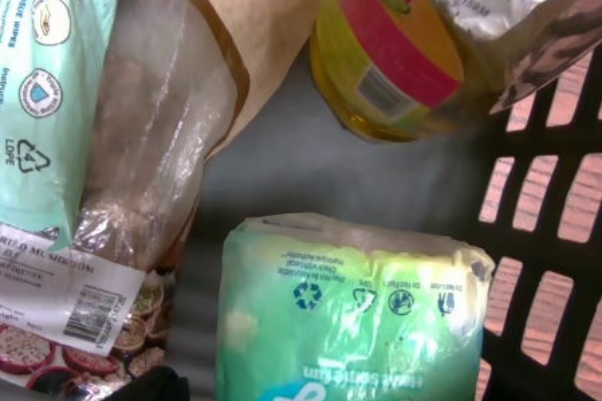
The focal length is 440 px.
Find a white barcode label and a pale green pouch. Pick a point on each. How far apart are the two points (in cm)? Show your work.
White barcode label: pixel (380, 93), depth ≈ 12.3 cm
Pale green pouch: pixel (2, 50), depth ≈ 11.2 cm
Gap in the image plane ≈ 10.0 cm
Depth gap = 12.3 − 11.2 = 1.1 cm
Distance = √(gap in the image plane² + depth gap²) = √(10.0² + 1.1²) = 10.1 cm
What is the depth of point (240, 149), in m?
0.179
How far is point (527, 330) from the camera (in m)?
0.131
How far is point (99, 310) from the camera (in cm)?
15.1
